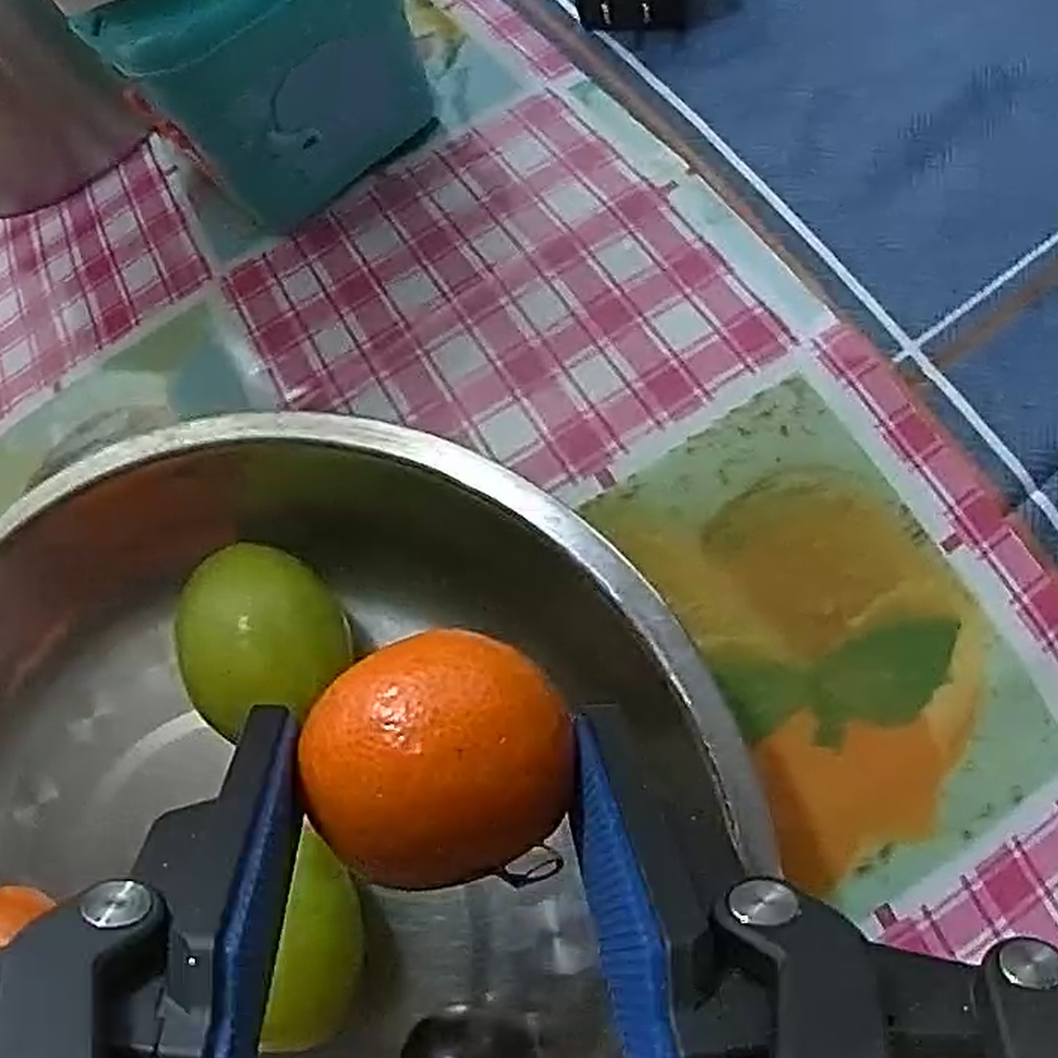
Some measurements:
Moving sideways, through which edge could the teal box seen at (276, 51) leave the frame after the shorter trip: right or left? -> left
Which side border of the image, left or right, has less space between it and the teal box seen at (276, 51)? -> left
